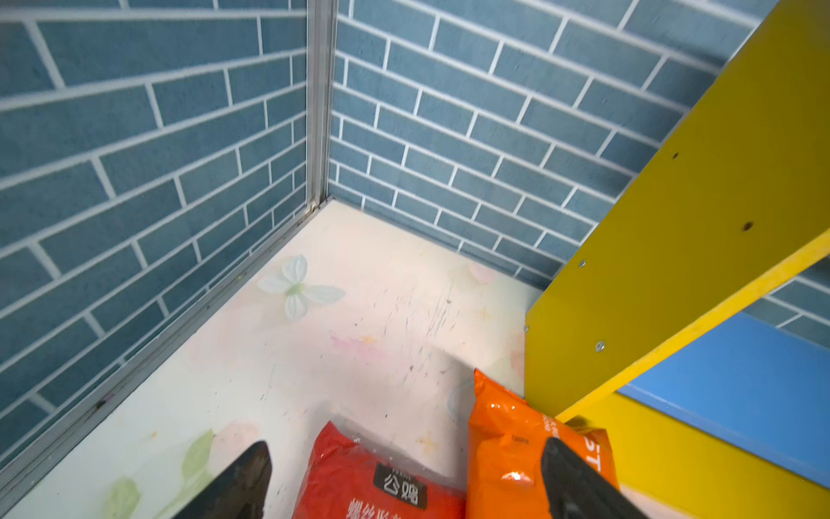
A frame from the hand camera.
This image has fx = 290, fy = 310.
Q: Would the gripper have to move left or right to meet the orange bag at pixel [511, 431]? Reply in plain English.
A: To bring the tool in line with the orange bag at pixel [511, 431], nudge it right.
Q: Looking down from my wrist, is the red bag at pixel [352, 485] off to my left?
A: yes
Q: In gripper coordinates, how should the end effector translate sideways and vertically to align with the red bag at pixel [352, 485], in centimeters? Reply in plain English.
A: To center the red bag at pixel [352, 485] on the tool axis, the gripper moves 3.9 cm to the left and 15.3 cm down.
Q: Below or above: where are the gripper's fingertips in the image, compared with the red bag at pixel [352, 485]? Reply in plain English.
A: In the image, the gripper's fingertips are above the red bag at pixel [352, 485].
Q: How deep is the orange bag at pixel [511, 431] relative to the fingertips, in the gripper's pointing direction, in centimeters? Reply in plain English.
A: Measured along the approach axis, the fingertips are short of the orange bag at pixel [511, 431] by 12.4 cm.
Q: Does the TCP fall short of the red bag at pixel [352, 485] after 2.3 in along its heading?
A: yes
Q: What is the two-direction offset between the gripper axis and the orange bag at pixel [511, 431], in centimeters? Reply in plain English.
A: The alignment correction needed for the orange bag at pixel [511, 431] in the end effector's frame is 10.4 cm to the right and 15.2 cm down.
